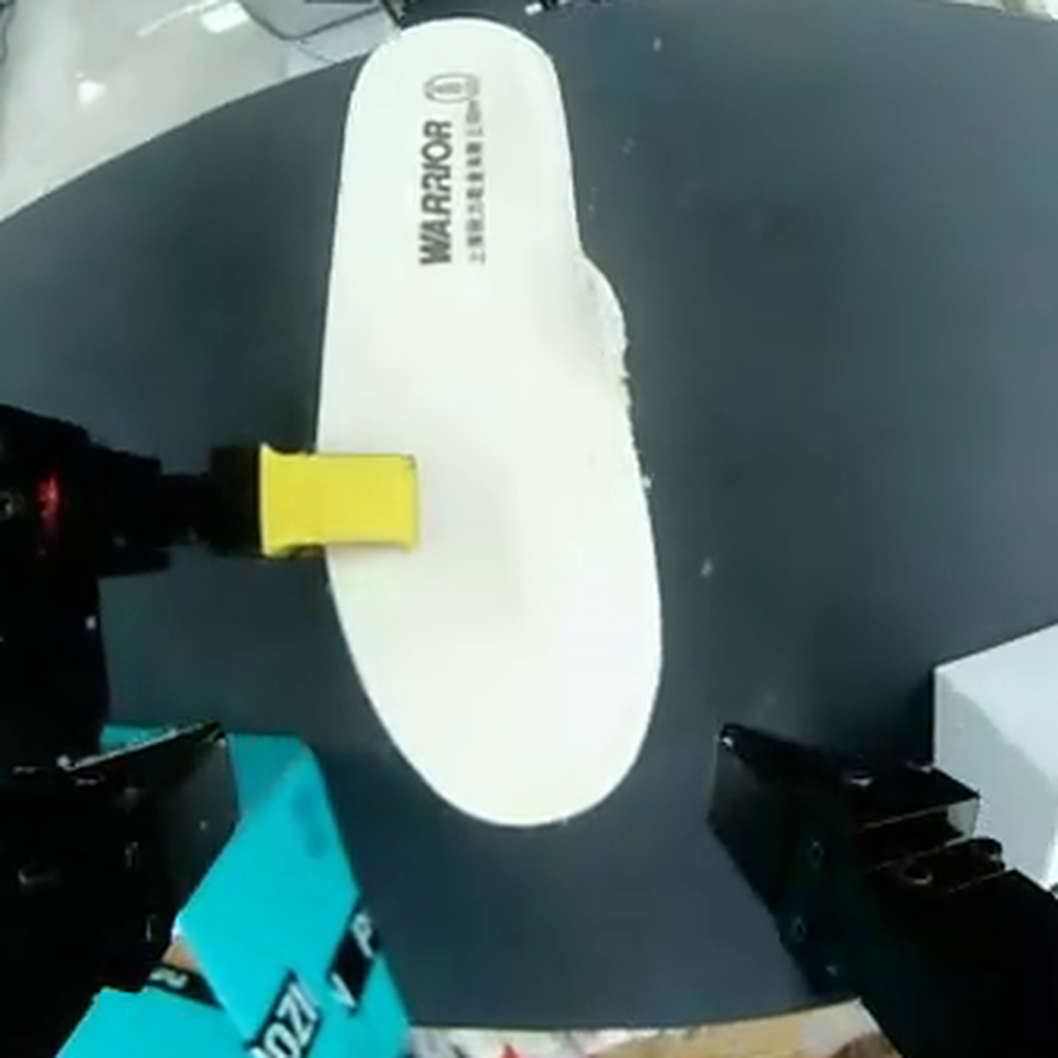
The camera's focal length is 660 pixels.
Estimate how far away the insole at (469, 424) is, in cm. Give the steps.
Physical size ≈ 8.2 cm
Endpoints: (317, 445), (630, 404)
Apparent size = √((630 − 317)² + (445 − 404)²) = 316 px
Distance from the camera = focal length × physical size ÷ apparent size = 660 × 8.2 ÷ 316 = 17.1 cm
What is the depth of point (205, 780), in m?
0.087
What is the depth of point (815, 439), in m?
0.297
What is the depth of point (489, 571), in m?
0.166
